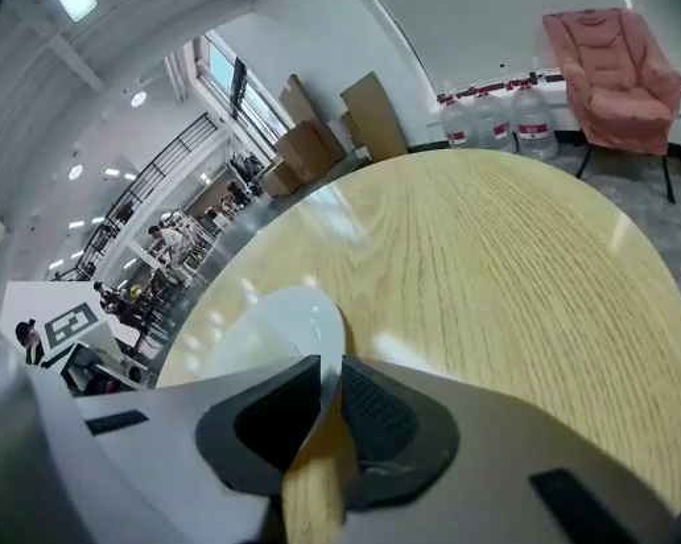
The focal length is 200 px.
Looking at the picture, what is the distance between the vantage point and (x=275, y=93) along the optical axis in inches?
94.23

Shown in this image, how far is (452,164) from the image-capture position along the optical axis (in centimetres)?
18.6

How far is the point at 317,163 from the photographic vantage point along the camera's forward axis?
2399 mm

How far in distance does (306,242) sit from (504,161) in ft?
0.787

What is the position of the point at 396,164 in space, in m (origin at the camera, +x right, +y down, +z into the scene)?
(0.083, -0.156, 0.264)

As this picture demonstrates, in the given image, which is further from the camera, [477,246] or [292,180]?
[292,180]

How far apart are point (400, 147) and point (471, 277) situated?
7.642 ft

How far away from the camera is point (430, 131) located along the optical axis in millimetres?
1588

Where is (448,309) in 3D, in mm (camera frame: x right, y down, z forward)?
(58, 21, 100)

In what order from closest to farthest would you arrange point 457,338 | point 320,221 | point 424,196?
point 457,338, point 424,196, point 320,221

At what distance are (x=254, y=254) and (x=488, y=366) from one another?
14.56 inches

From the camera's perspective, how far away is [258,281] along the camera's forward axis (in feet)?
0.862

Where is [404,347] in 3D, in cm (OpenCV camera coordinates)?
(3.4, 4.1, 10.1)

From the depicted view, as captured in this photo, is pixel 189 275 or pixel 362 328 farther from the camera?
pixel 189 275

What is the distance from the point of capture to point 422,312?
10.8 cm

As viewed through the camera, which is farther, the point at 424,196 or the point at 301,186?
the point at 301,186

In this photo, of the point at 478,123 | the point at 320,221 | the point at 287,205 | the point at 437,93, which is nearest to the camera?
the point at 320,221

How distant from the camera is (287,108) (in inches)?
90.87

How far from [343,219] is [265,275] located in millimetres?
128

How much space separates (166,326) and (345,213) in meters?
3.685

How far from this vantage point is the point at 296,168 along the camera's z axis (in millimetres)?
2519

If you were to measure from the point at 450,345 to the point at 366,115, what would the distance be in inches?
99.67

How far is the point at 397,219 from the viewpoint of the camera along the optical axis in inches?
6.96
